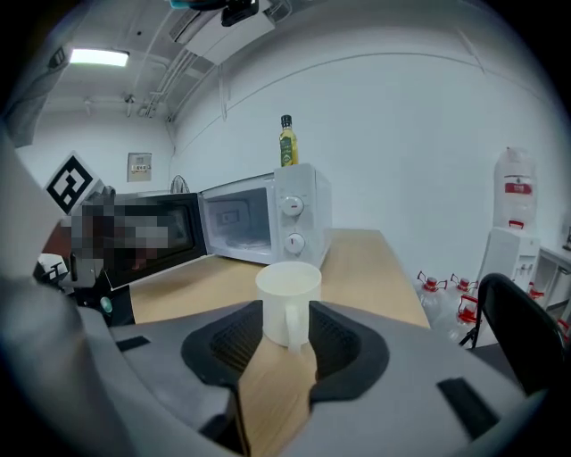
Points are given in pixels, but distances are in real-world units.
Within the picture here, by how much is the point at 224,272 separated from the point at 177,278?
14.7cm

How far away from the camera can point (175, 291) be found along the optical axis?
259 millimetres

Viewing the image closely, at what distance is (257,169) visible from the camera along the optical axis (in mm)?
1134

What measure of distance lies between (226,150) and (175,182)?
770 mm

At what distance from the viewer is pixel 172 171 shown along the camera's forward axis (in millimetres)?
2012

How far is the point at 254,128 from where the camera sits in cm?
105.7

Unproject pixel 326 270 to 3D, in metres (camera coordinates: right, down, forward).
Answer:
(0.111, 0.100, 0.340)

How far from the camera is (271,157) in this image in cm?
104.2

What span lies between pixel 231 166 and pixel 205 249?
1153 mm

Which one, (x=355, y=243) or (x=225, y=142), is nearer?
(x=355, y=243)

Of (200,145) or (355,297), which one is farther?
(200,145)

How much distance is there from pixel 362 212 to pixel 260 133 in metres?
1.082

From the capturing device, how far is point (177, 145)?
187.1 cm

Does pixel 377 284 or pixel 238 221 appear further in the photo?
pixel 238 221

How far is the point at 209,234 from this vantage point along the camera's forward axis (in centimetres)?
45.9

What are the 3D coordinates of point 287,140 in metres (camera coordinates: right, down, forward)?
(0.008, -0.265, 0.345)

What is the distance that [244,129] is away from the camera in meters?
1.112
